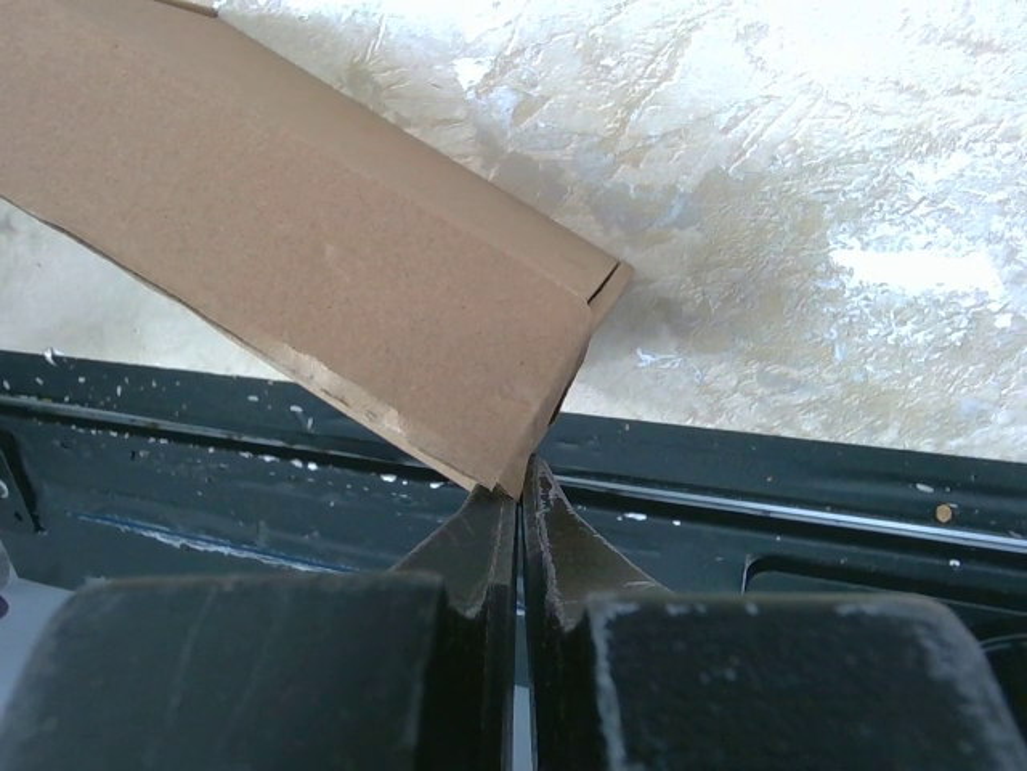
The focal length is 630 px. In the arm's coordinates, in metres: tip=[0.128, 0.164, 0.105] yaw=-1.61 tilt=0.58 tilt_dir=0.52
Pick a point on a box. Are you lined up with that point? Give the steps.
Box: pixel (312, 180)
Where the gripper would land: (609, 346)
Offset right in the image ≈ -0.060 m
Offset up in the image ≈ 0.063 m
Image right, in the arm's axes = (cos(yaw), sin(yaw)) = (cos(-1.61), sin(-1.61)) = (-0.039, -0.999)
Image up, in the arm's axes = (-sin(yaw), cos(yaw)) = (0.999, -0.039)
Move = offset right × image right + offset up × image up = -0.060 × (-0.039, -0.999) + 0.063 × (0.999, -0.039) = (0.065, 0.057) m
Goal = tip + move = (0.128, 0.164) + (0.065, 0.057) = (0.193, 0.221) m
Length of the move = √(0.065² + 0.057²) = 0.086 m
Lined up (within 0.02 m)? 0.086 ≥ 0.02, so no
